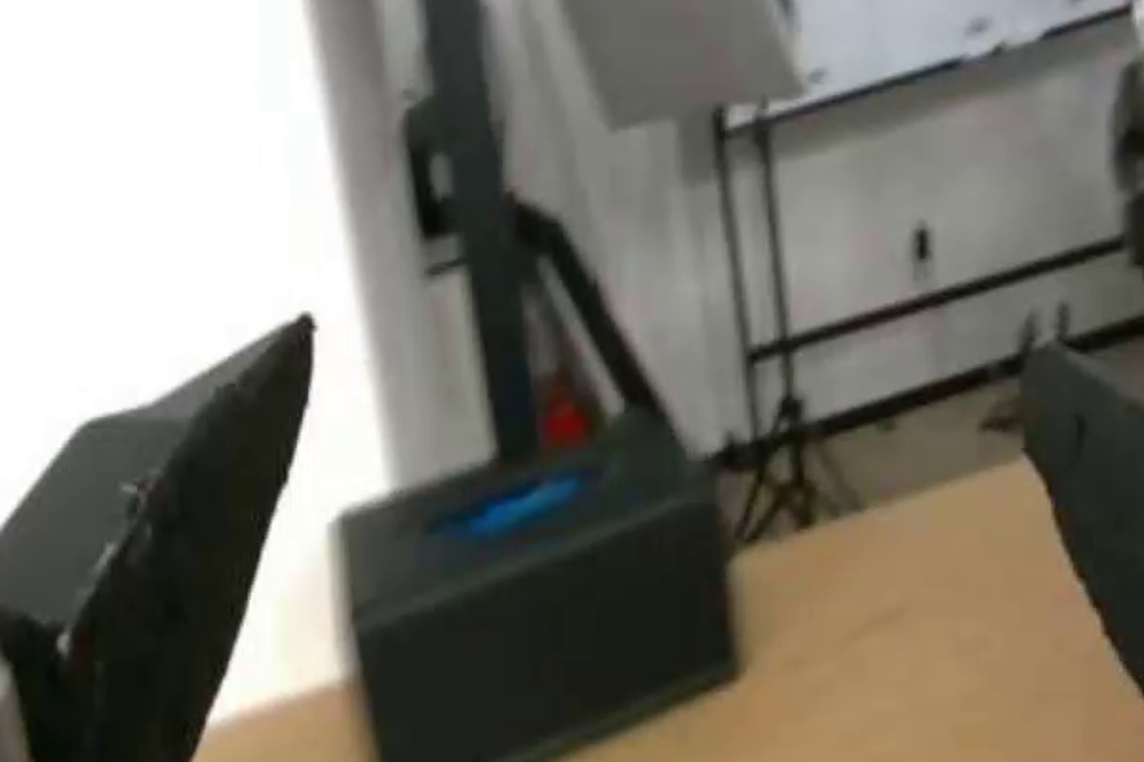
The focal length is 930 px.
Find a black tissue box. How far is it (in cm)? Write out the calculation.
Pixel: (539, 602)
Edge pixels: (361, 675), (726, 548)
Apparent span = √((726 − 361)² + (675 − 548)²) = 386 px
Real span ≈ 19.0 cm
Distance from the camera = focal length × real span ÷ apparent span = 930 × 19.0 ÷ 386 = 45.8 cm
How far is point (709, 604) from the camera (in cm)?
49.0
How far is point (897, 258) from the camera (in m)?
3.014
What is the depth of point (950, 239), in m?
3.030
